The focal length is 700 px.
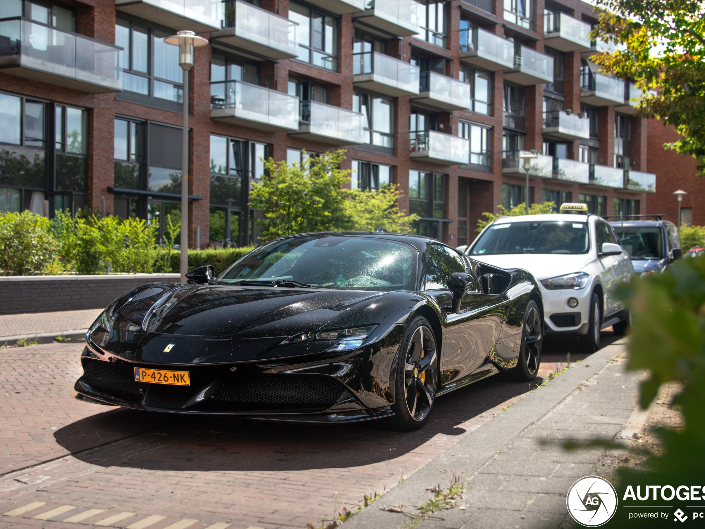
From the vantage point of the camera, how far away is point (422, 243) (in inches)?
229

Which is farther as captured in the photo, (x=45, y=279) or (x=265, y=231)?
(x=265, y=231)

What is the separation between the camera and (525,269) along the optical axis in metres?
7.81

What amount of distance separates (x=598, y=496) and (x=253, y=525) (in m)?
1.53

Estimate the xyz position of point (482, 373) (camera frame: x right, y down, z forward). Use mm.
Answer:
(1098, 918, 5902)

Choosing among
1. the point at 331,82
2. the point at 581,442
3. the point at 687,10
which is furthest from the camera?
the point at 331,82

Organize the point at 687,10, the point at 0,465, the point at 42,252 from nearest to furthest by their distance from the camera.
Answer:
the point at 0,465 → the point at 687,10 → the point at 42,252

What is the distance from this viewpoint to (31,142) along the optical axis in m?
20.4

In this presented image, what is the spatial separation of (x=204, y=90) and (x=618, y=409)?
2267 cm

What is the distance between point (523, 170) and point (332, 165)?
870 inches

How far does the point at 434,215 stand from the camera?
120 ft

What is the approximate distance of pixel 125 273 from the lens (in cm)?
1542

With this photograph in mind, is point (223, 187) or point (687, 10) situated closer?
point (687, 10)

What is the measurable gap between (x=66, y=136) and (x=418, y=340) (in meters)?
19.2

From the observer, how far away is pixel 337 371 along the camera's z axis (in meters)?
4.13

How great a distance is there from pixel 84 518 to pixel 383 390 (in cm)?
188

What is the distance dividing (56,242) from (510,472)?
507 inches

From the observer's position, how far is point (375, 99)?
32680 millimetres

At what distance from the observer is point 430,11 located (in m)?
35.8

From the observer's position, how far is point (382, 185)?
1221 inches

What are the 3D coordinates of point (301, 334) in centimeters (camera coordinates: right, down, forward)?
(-30, 42, 419)

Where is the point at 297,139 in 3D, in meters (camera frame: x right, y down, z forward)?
(-2.25, -5.07, 28.53)

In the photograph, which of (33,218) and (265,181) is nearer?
(33,218)
